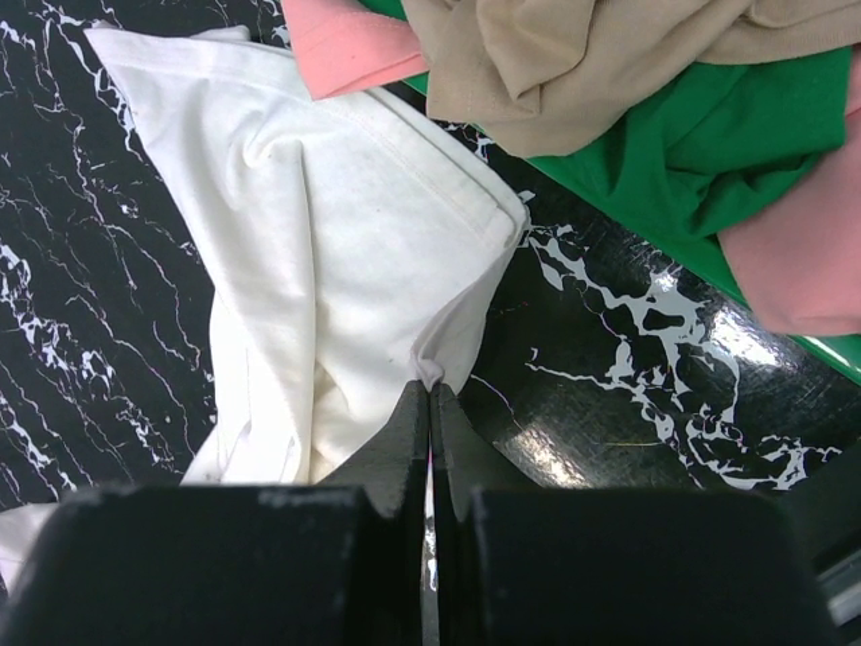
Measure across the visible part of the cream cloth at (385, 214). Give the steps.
Physical span ≈ 17.8 cm
Opposite edges: (200, 255), (509, 188)
Span in the image = √((509 − 200)² + (255 − 188)²) = 316 px
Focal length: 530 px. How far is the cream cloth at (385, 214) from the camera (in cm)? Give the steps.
Depth = focal length × physical span ÷ span in the image = 530 × 17.8 ÷ 316 = 29.9 cm
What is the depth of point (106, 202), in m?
0.402
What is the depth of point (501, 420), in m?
0.281
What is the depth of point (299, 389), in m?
0.291
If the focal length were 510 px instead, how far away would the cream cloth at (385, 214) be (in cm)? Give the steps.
Depth = focal length × physical span ÷ span in the image = 510 × 17.8 ÷ 316 = 28.7 cm
